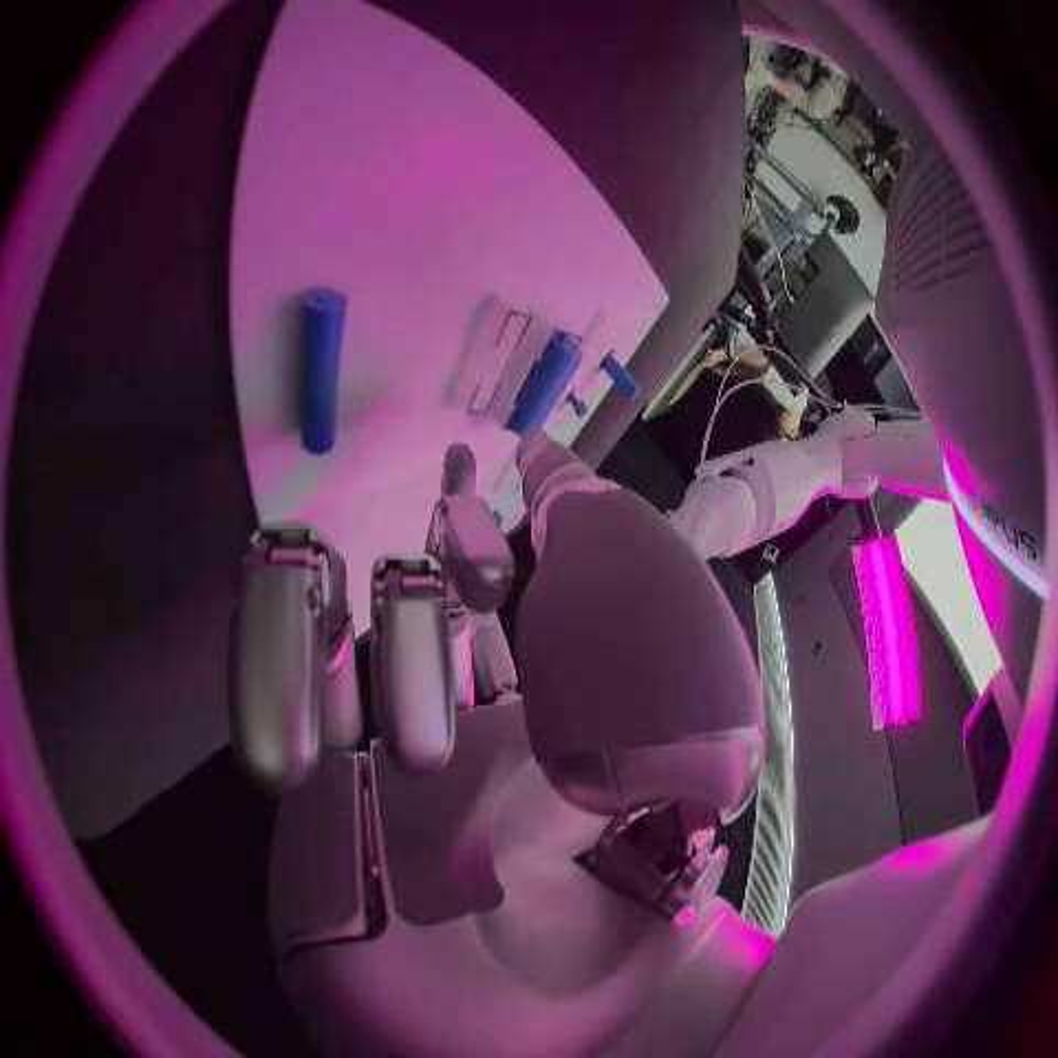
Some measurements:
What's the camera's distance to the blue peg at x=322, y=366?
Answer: In camera coordinates, the blue peg at x=322, y=366 has a depth of 7.7cm.
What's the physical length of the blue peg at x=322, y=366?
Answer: At full length, the blue peg at x=322, y=366 measures close to 4.8cm.
